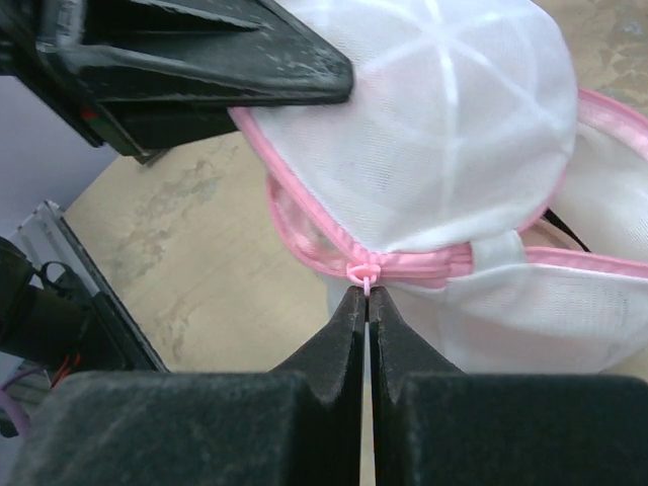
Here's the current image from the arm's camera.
the surface at 146,141 distance from viewpoint:
16.8 centimeters
depth excess of the surface at 291,286 over the surface at 231,94:
23.4 centimeters
the surface at 109,72 camera range:
13.0 centimeters
measured distance the surface at 146,141 to the surface at 115,73:
3.9 centimeters
